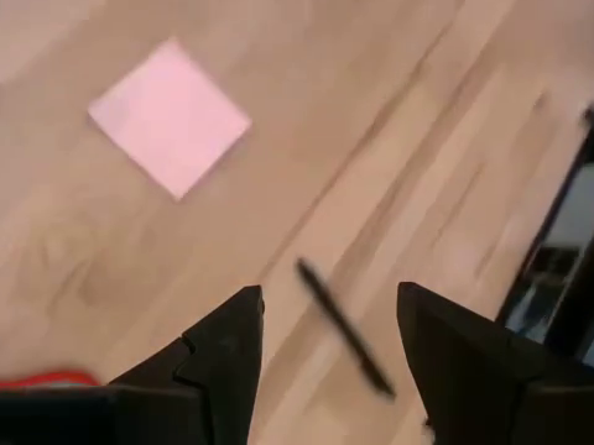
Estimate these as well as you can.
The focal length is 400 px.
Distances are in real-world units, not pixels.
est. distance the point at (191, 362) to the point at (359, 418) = 30.2 cm
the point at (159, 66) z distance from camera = 25.6 cm
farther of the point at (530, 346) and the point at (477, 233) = the point at (477, 233)
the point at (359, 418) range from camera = 32.5 cm
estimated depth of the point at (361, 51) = 33.8 cm
